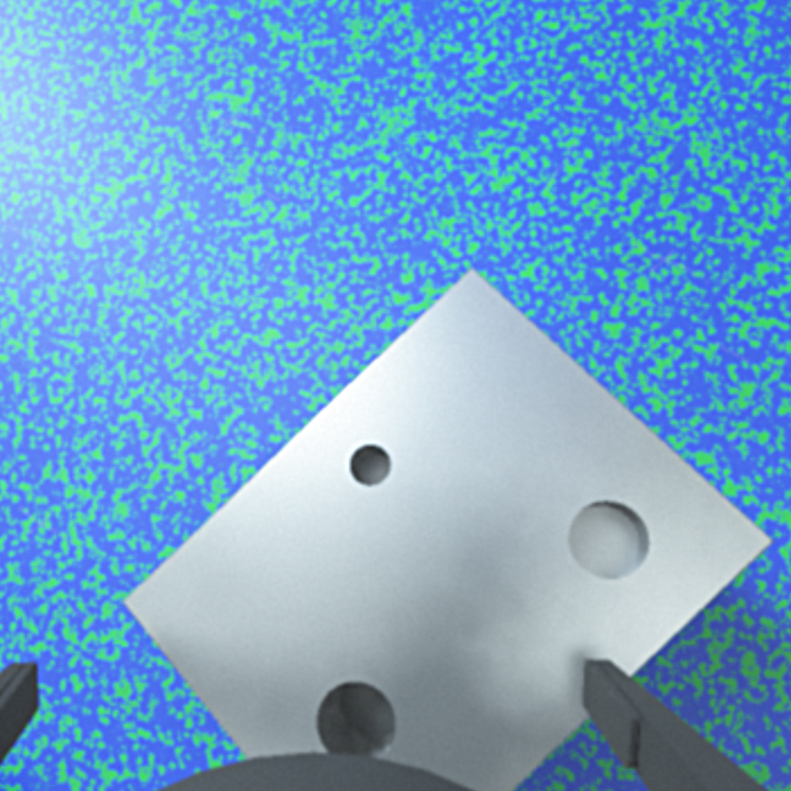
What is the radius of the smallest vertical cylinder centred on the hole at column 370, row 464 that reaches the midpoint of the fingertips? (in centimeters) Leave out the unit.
5
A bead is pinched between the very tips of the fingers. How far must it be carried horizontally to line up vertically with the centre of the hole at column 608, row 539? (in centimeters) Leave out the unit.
7
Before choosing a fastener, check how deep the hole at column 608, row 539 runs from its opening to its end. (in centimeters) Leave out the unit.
1
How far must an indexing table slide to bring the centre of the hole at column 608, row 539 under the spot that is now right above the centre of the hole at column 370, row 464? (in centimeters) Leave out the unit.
5
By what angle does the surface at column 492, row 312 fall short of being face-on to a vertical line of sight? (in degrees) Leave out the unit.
0
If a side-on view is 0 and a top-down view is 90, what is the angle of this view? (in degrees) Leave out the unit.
76
